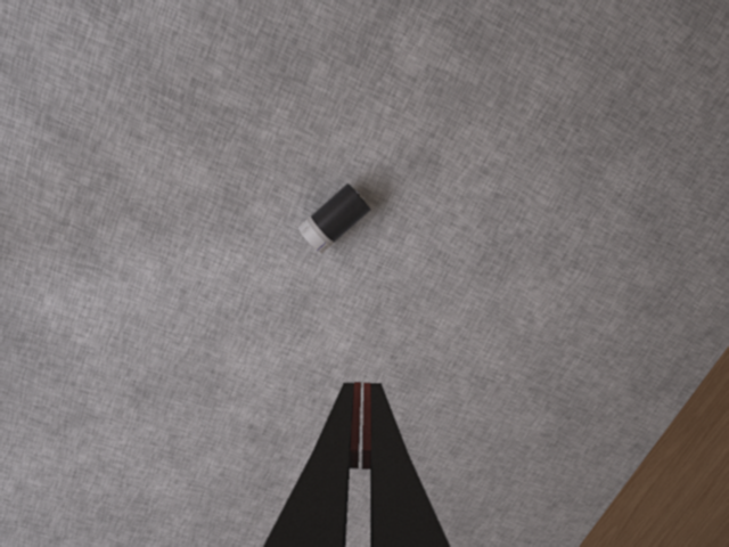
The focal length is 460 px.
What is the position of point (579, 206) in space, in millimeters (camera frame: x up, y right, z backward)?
(66, 214, -458)

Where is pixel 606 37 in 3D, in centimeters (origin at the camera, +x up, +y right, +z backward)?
(21.1, 21.6, -41.0)

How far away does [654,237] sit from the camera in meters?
0.475

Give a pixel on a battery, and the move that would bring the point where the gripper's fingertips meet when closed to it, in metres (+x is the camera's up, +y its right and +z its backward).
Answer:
(334, 218), offset (0.085, -0.026, -0.261)

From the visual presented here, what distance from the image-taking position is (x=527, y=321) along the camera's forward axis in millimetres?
493

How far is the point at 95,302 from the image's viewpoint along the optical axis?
0.443 metres

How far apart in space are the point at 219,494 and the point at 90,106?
42.2cm

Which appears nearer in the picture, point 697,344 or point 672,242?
point 672,242

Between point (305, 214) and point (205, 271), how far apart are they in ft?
0.368

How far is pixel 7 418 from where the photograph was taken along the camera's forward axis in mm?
473

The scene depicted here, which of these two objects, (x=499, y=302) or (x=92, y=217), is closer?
(x=92, y=217)

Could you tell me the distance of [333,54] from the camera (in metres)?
0.395

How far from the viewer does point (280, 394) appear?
49.3cm

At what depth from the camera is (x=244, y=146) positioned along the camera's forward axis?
16.20 inches

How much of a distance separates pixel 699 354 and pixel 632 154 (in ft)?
0.839

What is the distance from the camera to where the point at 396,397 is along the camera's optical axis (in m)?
0.507

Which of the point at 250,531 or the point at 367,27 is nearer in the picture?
the point at 367,27

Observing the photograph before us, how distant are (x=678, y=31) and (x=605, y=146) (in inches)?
4.43
